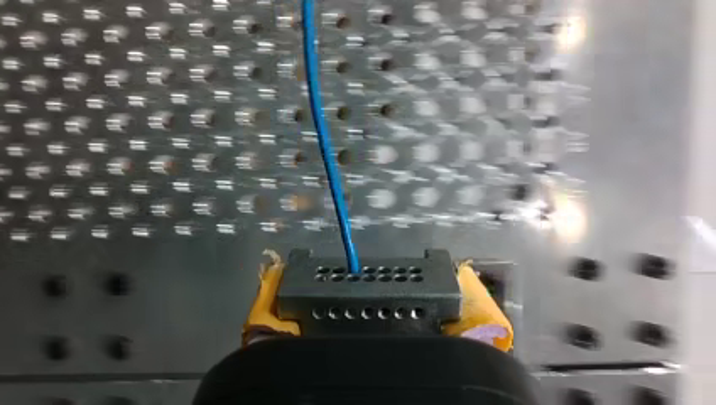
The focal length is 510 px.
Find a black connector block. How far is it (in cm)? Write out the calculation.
Position in the image: (370, 282)
Edge pixels: (279, 292), (460, 292)
Apparent size = 460 - 279 = 181 px
True size ~ 4.2 cm
Distance = focal length * true size / apparent size = 510 * 4.2 / 181 = 11.8 cm
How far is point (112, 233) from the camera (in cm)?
23.7
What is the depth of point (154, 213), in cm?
23.5
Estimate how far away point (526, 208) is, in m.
0.224
